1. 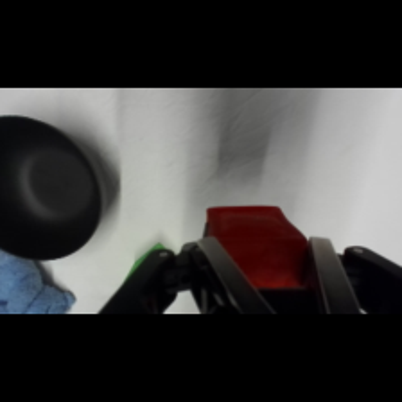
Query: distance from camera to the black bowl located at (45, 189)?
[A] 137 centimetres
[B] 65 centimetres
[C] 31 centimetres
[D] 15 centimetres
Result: C
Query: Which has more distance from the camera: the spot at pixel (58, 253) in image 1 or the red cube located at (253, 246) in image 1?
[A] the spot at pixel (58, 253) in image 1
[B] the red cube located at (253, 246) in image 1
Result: A
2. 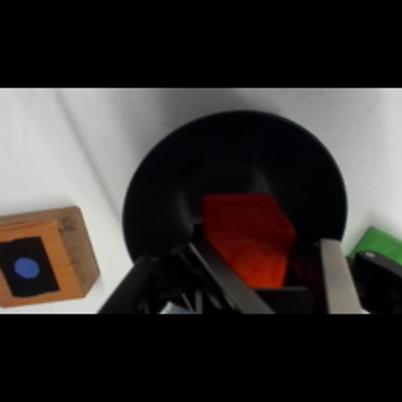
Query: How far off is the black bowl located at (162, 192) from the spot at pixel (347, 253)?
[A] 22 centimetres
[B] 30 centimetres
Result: A
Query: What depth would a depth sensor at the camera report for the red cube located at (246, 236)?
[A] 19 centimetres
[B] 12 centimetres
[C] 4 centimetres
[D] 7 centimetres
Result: B
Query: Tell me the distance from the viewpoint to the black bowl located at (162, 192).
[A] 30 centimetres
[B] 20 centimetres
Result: B
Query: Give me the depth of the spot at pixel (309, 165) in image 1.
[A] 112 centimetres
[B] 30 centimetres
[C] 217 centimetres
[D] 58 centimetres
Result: B
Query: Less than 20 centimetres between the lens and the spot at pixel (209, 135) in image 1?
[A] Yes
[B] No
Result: B
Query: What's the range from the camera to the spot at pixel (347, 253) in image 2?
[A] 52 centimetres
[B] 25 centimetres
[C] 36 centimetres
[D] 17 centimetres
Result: B
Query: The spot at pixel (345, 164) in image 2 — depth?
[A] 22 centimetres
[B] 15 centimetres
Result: A
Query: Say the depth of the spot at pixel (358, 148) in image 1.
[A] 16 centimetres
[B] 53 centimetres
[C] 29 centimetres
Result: C
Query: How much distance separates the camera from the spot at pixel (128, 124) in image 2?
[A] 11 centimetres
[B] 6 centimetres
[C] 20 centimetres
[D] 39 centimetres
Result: C
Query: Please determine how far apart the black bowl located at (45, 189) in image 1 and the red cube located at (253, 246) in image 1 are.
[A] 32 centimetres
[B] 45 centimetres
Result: A
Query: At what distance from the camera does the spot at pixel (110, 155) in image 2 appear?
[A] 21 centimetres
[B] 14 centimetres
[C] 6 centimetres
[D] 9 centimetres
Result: A
